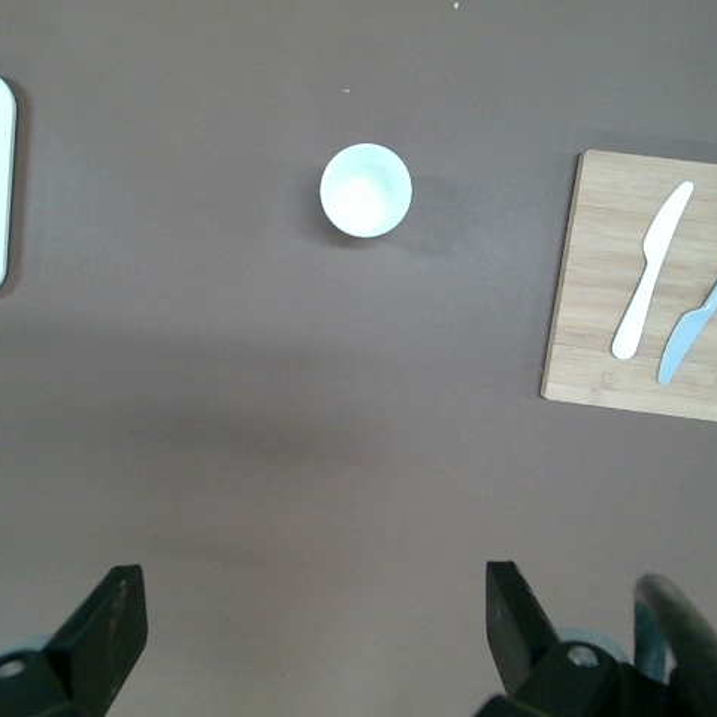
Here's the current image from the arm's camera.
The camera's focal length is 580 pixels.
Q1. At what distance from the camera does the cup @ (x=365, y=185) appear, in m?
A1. That's 0.521 m.

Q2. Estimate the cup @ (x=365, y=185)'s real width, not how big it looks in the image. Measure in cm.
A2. Around 7.7 cm across.

